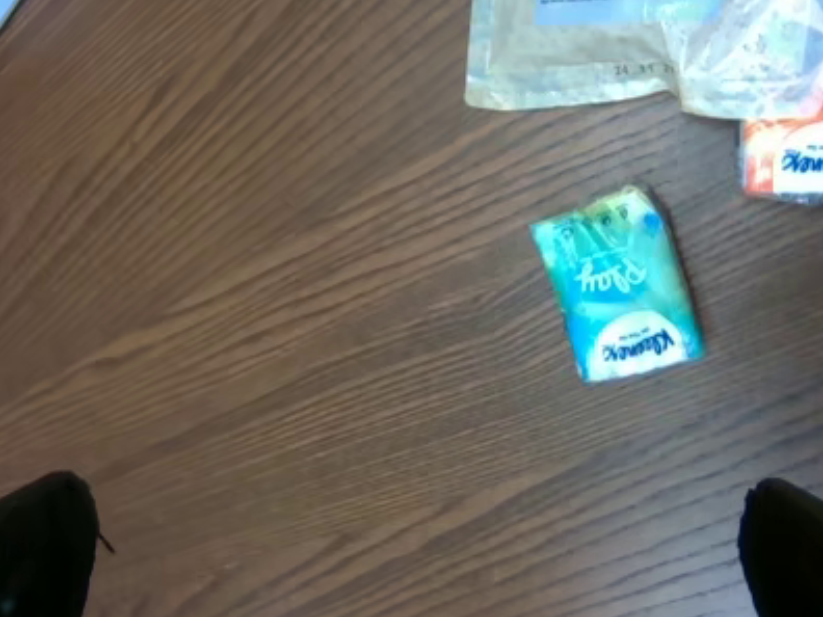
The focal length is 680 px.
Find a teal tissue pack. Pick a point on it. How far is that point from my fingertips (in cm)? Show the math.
Where the fingertips would meet: pixel (420, 510), depth ≈ 9.5 cm
Teal tissue pack: pixel (605, 244), depth ≈ 27.1 cm
Ahead = object depth - fingertip depth = 27.1 - 9.5 = 17.6 cm
Right of the fingertips ≈ 7.4 cm
Down from the fingertips ≈ -4.2 cm
Distance = sqrt(ahead^2 + right^2 + down^2) = sqrt(17.6^2 + 7.4^2 + (-4.2)^2) = 19.5 cm
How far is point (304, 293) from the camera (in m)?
0.374
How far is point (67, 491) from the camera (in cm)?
8.9
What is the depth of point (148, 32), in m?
0.399
